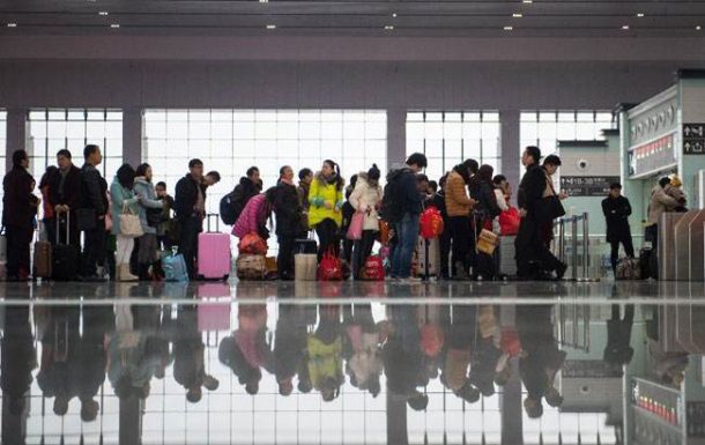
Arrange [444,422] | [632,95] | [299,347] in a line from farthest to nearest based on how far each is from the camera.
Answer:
[632,95] → [299,347] → [444,422]

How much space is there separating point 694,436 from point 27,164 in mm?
14007

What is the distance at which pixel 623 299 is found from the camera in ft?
28.5

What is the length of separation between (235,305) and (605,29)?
92.8 feet

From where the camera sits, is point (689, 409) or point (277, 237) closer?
point (689, 409)

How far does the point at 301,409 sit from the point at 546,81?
3457 centimetres

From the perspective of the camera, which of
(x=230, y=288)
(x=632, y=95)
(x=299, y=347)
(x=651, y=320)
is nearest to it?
(x=299, y=347)

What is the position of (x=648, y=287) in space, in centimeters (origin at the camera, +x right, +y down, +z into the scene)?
(318, 69, 1236)

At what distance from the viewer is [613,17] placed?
32062 mm

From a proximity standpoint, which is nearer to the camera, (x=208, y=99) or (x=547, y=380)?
(x=547, y=380)

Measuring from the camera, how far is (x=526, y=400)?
9.29 ft

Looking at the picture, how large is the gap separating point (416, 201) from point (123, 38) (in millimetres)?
23361

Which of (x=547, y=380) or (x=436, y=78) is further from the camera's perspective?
(x=436, y=78)

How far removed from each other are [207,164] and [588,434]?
3628cm

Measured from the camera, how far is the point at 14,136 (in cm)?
3631

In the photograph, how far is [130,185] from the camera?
1480cm

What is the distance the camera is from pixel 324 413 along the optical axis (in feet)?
8.65

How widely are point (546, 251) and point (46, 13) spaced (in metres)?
21.7

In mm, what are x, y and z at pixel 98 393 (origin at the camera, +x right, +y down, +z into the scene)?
(-659, 445, 2994)

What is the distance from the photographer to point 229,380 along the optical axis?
3271 mm

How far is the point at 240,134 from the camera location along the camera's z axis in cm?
3812

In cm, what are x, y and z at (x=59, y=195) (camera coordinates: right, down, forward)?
(-371, -34, 1459)

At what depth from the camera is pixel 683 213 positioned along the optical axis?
1667cm
